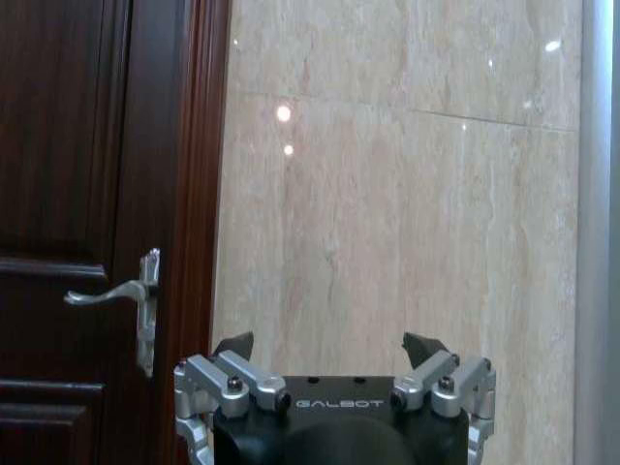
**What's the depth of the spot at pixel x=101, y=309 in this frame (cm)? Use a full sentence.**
Along the camera's viewing axis, the spot at pixel x=101, y=309 is 49.9 cm out.

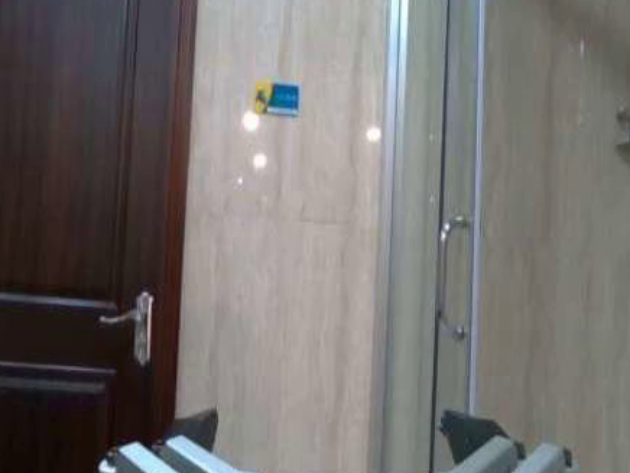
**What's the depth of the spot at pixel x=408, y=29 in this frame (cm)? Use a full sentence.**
Along the camera's viewing axis, the spot at pixel x=408, y=29 is 129.4 cm out.

